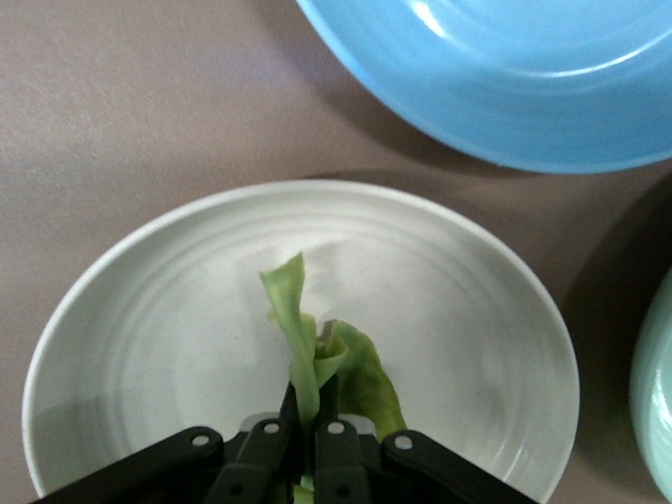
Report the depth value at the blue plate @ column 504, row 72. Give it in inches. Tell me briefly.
Maybe 5.0 inches.
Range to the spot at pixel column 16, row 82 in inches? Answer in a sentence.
It's roughly 4.9 inches from the lens.
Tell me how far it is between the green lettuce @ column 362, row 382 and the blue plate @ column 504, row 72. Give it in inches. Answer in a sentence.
It's about 4.5 inches.
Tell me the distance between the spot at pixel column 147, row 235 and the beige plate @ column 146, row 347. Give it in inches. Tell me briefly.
Roughly 1.7 inches in a straight line.
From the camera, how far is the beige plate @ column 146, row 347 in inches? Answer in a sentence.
That's 5.8 inches.
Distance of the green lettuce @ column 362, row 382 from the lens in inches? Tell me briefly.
Looks like 5.8 inches.
